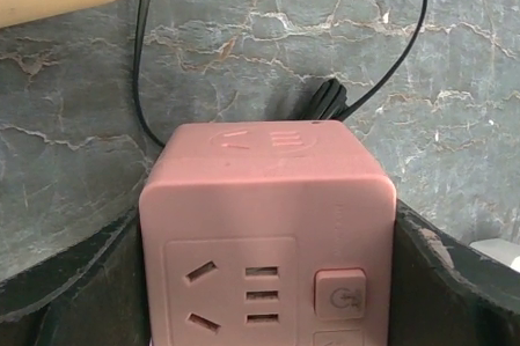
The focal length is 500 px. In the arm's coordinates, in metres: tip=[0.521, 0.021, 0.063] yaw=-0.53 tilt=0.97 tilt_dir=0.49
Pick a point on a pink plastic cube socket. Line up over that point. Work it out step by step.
Pink plastic cube socket: at (269, 196)
Where the gripper would land: (189, 178)
Offset right in the picture ≈ -0.024 m (measured in the arm's xy plane; from this camera angle, the point appears right of the landing spot)
Offset up in the picture ≈ 0.010 m (measured in the arm's xy plane; from this camera angle, the point appears below the landing spot)
Picture right, in the arm's axes = (cos(yaw), sin(yaw)) = (cos(-0.53), sin(-0.53)) = (0.863, -0.506)
Picture up, in the arm's axes = (-sin(yaw), cos(yaw)) = (0.506, 0.863)
Move = offset right × picture right + offset up × picture up = -0.024 × (0.863, -0.506) + 0.010 × (0.506, 0.863) = (-0.016, 0.021) m
Goal = tip + move = (0.521, 0.021) + (-0.016, 0.021) = (0.505, 0.042) m
Length of the move = √((-0.016)² + 0.021²) = 0.026 m
Already lined up (within 0.02 m)? 0.026 ≥ 0.02, so no
